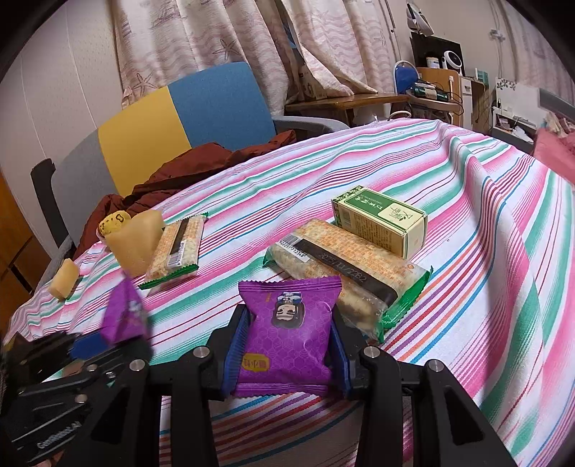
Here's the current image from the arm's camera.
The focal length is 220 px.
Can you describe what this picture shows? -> A black robot gripper is close to several small packets and boxes lying on a striped cloth, with curtains and furniture in the background.
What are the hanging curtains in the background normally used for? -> Covering a window
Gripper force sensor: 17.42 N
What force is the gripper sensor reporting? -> The gripper force sensor reads 17.42 N.
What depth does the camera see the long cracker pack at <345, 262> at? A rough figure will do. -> about 13 cm
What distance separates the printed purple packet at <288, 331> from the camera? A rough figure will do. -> about 9 cm
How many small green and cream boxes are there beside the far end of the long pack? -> One
